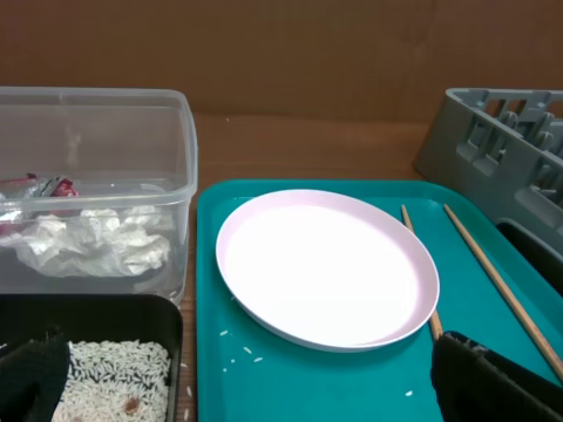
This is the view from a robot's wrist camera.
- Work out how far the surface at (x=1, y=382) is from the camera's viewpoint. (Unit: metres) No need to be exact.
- ~0.07 m
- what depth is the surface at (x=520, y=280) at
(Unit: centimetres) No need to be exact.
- ~36 cm
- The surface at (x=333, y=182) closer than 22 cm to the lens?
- no
